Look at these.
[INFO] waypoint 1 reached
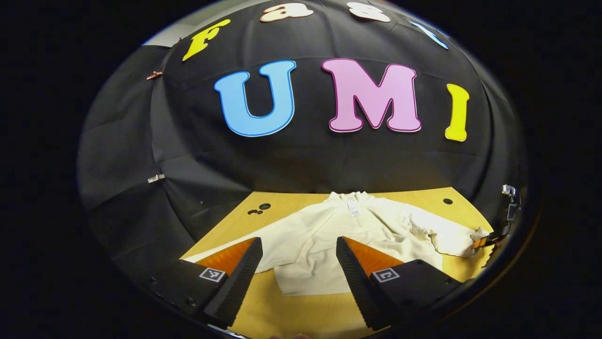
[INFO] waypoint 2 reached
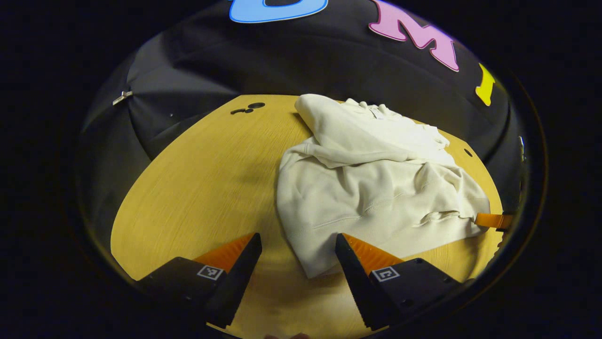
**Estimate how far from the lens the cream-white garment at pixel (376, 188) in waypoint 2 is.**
It's roughly 0.170 m from the lens.

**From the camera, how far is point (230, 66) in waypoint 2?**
Roughly 0.357 m from the viewpoint.

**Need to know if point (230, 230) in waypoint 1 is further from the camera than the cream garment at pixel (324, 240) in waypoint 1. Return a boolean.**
True

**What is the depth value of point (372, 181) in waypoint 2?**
About 0.177 m.

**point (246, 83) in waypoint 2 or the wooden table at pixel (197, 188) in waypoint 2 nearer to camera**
Going with the wooden table at pixel (197, 188) in waypoint 2.

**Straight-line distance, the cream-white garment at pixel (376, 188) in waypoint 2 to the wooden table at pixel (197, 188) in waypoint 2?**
The distance is about 0.248 m.

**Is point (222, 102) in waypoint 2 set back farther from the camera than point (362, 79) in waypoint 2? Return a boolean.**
True

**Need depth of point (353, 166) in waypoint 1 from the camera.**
Depth: 0.558 m.

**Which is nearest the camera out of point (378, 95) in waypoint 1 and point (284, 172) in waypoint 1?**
Point (378, 95) in waypoint 1 sits closer.

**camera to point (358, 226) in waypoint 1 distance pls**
Depth: 0.436 m.

